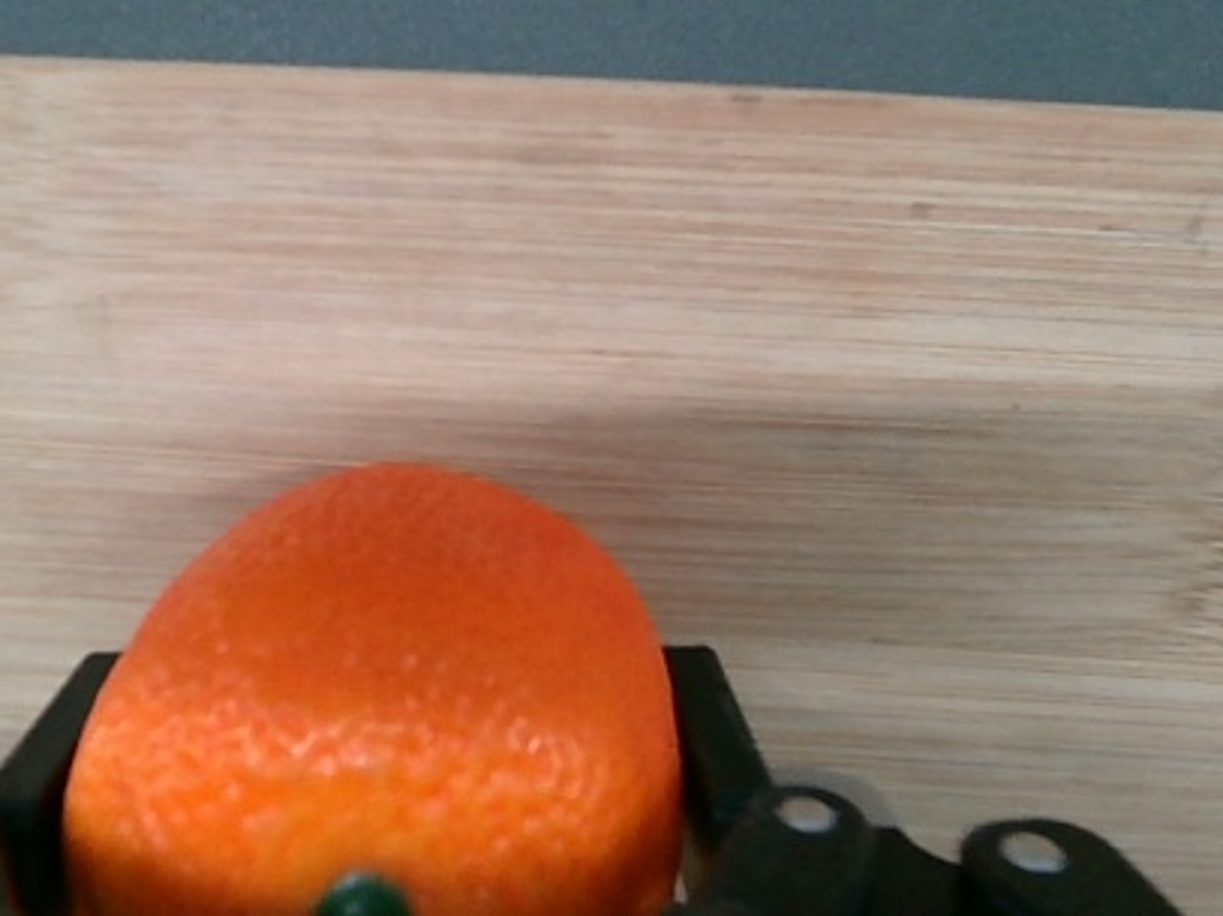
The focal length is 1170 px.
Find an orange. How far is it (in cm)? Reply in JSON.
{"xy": [380, 773], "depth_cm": 10.4}
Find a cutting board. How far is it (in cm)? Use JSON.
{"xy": [1005, 421], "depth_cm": 15.9}
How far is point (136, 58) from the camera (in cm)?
16.7
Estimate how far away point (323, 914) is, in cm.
10.2
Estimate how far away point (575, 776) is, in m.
0.108
